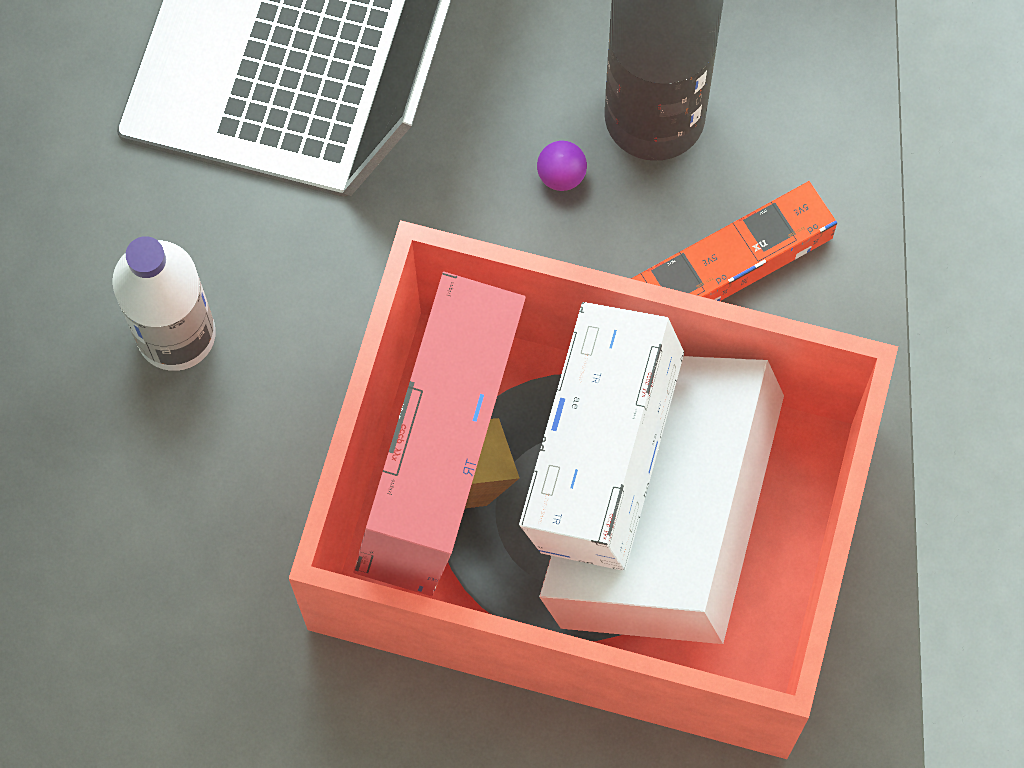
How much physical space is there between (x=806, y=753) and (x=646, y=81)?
0.55 meters

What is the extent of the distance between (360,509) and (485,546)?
0.356 ft

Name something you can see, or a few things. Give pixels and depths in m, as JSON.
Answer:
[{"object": "box", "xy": [748, 247], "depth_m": 2.140}]

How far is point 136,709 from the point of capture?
205.7 centimetres

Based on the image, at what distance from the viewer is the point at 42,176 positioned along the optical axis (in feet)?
7.24

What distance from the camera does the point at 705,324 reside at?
200.0 cm

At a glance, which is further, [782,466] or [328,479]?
[782,466]

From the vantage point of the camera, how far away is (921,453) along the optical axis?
301.8 centimetres

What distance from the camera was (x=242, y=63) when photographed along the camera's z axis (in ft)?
7.30

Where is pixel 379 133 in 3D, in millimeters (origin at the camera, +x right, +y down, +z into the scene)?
(-109, -206, 2102)

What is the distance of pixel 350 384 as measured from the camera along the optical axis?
1964 millimetres

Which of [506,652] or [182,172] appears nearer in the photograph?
[506,652]

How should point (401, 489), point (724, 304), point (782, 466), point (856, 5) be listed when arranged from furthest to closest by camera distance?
point (856, 5) → point (782, 466) → point (724, 304) → point (401, 489)

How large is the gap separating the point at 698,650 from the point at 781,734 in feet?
0.43

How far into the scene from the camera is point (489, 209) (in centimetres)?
219.3

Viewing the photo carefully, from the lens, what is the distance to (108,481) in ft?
6.95

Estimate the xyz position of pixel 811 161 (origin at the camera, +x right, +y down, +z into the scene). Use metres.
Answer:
(0.258, -0.192, 2.205)

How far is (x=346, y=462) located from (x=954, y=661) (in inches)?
47.01
